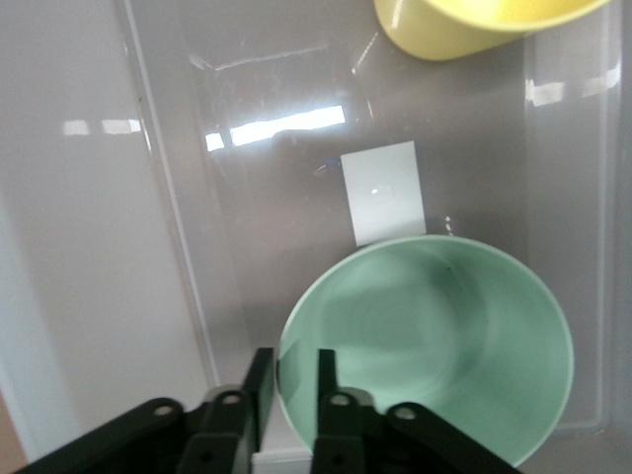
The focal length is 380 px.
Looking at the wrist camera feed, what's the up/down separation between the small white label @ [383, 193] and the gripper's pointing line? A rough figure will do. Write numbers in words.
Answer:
up by eight centimetres
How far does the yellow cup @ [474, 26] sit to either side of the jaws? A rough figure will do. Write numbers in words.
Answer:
right by five centimetres
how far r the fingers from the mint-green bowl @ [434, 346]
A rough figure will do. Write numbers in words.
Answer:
eight centimetres
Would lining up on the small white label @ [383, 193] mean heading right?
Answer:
yes
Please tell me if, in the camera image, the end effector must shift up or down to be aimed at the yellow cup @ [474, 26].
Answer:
up
